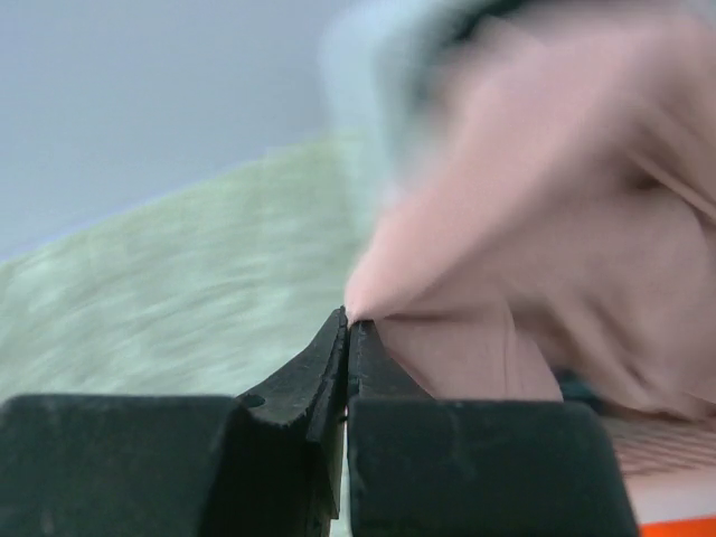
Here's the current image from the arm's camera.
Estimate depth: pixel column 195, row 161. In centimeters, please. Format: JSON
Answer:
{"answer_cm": 44.7}
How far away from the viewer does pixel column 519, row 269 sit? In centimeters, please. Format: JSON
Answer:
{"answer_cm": 19.1}
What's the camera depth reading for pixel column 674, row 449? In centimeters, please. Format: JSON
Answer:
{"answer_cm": 21.4}
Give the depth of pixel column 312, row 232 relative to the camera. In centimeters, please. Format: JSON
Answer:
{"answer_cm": 40.9}
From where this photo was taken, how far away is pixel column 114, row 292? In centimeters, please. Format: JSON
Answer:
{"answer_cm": 47.4}
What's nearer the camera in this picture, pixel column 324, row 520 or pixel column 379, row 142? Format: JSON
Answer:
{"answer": "pixel column 324, row 520"}
